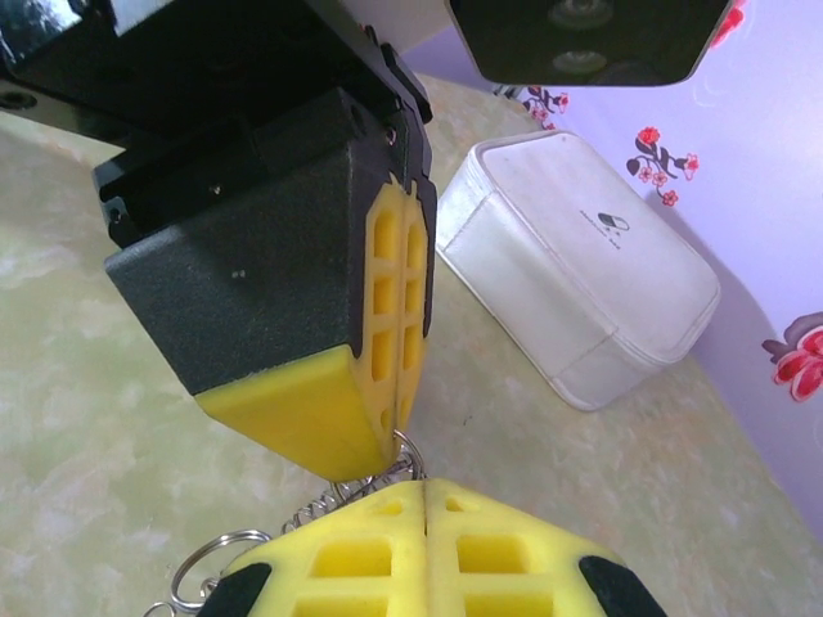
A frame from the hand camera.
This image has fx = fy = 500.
* **the white case est. width (cm):** 23.9
* **the white case camera range (cm):** 41.0
